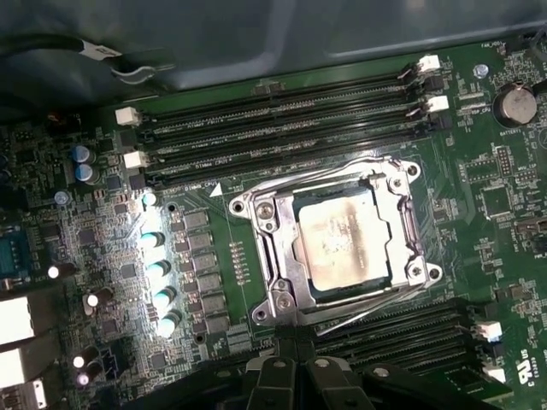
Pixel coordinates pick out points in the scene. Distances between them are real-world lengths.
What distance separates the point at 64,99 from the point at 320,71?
12.6 cm

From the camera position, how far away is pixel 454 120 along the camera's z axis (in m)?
0.187

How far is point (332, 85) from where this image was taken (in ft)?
0.585

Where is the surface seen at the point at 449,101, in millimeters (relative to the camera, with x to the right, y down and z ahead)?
(99, -60, 187)

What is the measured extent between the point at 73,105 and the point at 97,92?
0.017 meters

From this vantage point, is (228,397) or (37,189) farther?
(37,189)

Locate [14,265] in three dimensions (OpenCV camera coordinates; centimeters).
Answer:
(-12.1, 2.6, 15.5)

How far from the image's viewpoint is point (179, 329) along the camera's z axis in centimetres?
16.9

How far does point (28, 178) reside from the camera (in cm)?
16.4

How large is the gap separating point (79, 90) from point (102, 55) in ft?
0.105

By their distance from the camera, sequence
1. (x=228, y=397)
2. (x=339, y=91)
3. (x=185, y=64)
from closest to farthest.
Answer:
(x=228, y=397) → (x=185, y=64) → (x=339, y=91)

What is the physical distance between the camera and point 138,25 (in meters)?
0.122

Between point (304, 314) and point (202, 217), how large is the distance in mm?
72

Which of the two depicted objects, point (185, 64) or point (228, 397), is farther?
point (185, 64)

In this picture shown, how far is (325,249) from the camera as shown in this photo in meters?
0.169

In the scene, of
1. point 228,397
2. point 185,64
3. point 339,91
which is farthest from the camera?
point 339,91

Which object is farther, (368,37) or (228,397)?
(368,37)

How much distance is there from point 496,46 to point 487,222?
0.330ft

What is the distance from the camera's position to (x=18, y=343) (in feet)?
0.448

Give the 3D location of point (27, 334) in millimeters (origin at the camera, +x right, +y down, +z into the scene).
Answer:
(-99, 50, 134)

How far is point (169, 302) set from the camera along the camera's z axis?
0.164m

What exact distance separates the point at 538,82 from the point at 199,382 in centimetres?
22.9

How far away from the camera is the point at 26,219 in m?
0.164
